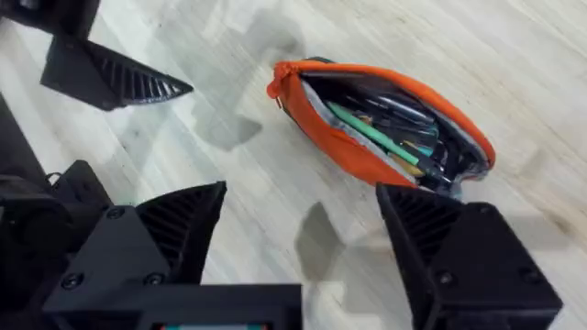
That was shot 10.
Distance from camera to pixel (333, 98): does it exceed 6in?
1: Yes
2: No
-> 1: Yes
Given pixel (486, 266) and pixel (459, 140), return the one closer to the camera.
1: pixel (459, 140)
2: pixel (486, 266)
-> 2: pixel (486, 266)
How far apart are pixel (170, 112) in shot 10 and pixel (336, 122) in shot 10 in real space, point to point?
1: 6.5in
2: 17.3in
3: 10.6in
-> 3: 10.6in
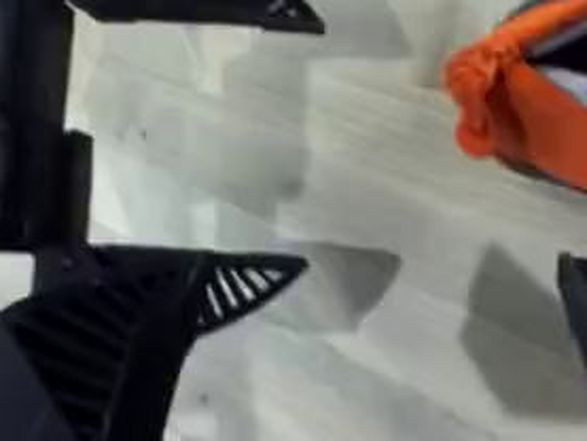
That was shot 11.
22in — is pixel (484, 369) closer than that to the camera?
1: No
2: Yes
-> 2: Yes
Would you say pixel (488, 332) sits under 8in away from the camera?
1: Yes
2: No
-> 2: No
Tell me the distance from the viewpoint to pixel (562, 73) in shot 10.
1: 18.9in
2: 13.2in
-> 2: 13.2in
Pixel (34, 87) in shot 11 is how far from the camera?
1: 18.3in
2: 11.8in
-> 2: 11.8in
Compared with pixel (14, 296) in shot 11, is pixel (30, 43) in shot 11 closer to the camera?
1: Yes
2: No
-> 1: Yes
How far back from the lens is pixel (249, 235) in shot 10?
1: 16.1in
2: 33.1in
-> 1: 16.1in
